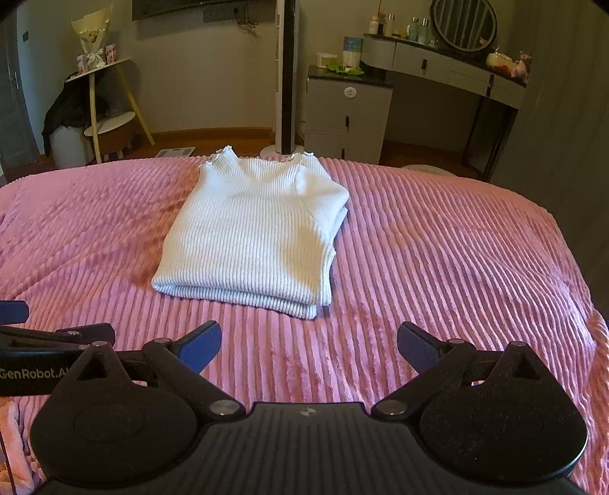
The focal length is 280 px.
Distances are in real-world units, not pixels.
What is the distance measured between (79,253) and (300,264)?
350 mm

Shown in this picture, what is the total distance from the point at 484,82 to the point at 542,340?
1333 mm

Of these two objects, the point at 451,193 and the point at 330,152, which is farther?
the point at 330,152

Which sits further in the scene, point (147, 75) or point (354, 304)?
point (147, 75)

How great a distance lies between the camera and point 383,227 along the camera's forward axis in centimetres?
40.7

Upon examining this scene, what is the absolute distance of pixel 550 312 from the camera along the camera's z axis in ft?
0.952

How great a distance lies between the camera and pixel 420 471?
39 millimetres

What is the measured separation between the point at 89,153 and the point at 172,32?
104.3 cm

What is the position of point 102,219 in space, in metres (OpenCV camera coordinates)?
(-0.351, -0.068, 0.386)

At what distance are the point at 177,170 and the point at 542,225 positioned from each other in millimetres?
724

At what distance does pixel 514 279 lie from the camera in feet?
1.103

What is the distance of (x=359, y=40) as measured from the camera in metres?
1.181

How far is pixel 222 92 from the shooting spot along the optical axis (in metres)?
1.548

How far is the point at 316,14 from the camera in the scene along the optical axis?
1119 mm

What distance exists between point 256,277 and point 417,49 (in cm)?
128.2

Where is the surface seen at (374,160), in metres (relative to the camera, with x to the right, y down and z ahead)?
(0.329, -0.515, 1.396)

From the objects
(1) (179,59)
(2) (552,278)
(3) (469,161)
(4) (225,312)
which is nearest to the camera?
(4) (225,312)

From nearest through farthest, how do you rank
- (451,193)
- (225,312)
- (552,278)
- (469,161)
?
(225,312) → (552,278) → (451,193) → (469,161)

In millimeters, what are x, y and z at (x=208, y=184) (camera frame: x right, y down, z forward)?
(-153, -112, 399)

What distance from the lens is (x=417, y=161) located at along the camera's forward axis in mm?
1640

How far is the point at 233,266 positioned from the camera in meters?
0.298

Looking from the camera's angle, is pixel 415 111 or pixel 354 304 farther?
pixel 415 111

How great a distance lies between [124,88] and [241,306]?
1.968 meters
